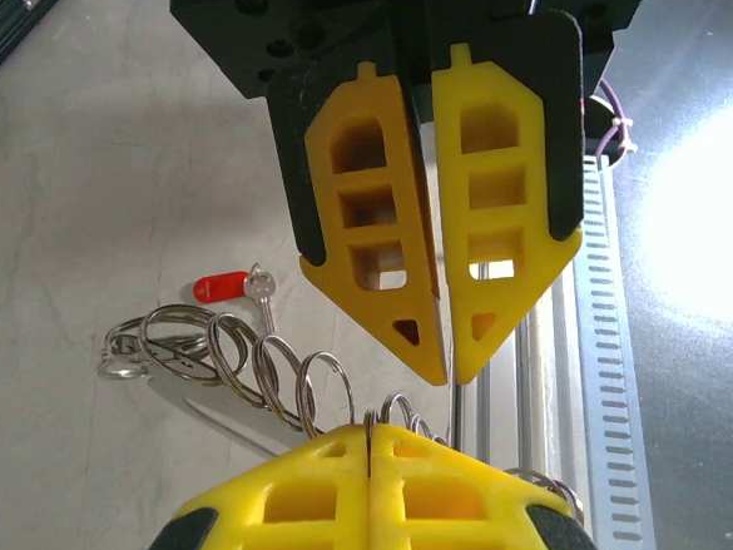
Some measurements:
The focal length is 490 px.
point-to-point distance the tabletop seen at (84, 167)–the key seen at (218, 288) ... 18 cm.
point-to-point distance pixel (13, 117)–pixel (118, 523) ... 39 cm.
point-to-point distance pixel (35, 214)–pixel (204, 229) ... 15 cm.
